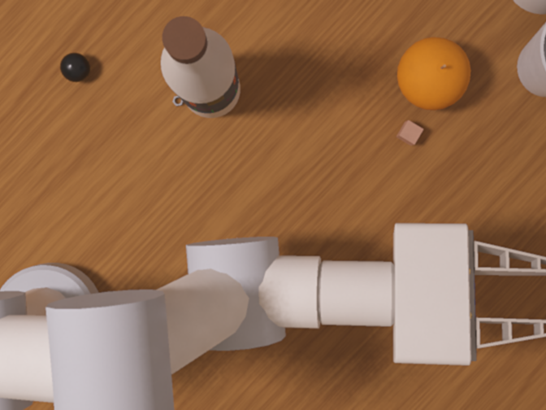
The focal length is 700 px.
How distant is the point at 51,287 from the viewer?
68.0 cm

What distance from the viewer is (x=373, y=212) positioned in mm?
717

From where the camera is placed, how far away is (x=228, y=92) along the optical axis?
61.3 centimetres

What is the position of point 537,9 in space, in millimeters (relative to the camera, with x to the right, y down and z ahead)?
(268, -198, 701)

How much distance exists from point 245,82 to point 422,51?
180 millimetres

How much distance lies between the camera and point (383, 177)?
2.350 feet

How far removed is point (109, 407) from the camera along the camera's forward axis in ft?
1.395

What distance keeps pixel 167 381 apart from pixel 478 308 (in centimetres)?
38.6

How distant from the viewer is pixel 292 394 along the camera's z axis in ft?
2.358

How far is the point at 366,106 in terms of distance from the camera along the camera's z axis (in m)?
0.715

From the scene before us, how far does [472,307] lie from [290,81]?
302 millimetres

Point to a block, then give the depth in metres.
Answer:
[409,133], 0.698 metres

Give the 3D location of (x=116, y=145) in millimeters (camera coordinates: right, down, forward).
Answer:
(-160, -61, 714)

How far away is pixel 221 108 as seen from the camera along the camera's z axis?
0.663 meters

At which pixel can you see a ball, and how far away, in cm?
[75, 67], 68.4 cm

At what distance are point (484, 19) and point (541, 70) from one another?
110mm

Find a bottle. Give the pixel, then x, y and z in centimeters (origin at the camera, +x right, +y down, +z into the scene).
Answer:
(199, 67), at (-5.5, -10.3, 52.2)
